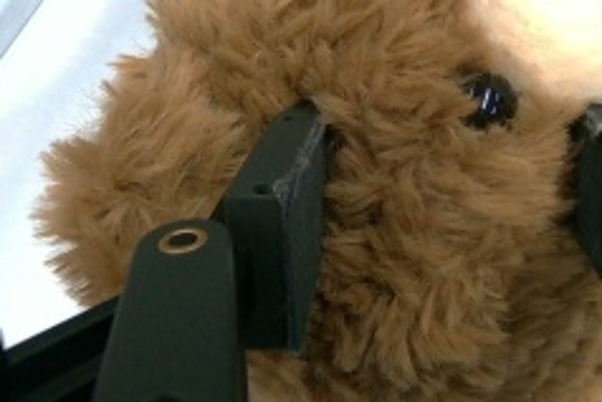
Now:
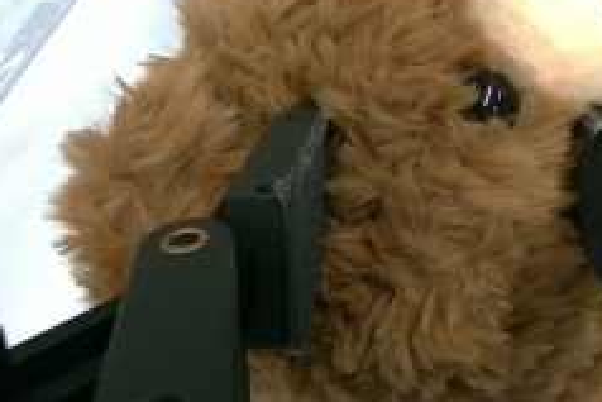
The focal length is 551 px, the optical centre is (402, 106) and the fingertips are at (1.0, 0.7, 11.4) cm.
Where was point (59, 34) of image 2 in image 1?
[30, 29]
